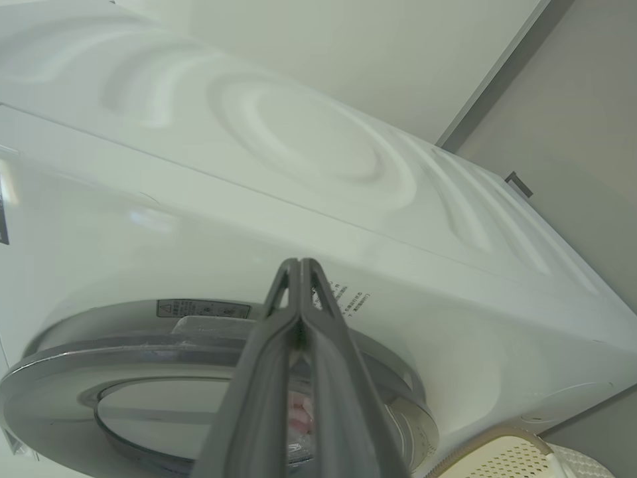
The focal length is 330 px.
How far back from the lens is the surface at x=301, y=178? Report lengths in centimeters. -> approximately 29.4 cm
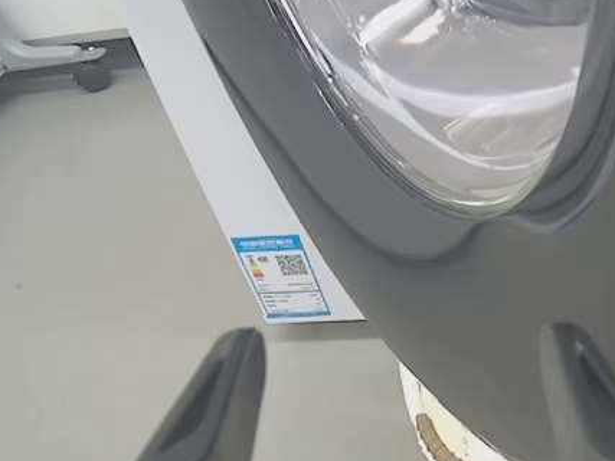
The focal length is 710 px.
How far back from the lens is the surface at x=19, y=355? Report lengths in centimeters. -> approximately 74.6 cm
